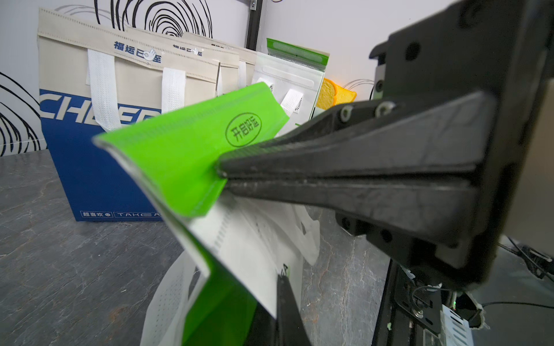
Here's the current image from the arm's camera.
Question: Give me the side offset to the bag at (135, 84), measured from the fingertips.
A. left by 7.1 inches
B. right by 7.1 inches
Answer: A

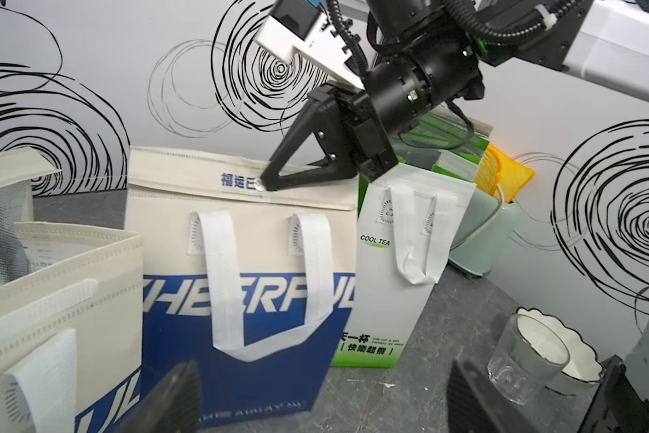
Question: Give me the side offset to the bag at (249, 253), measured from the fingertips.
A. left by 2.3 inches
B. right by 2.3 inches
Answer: A

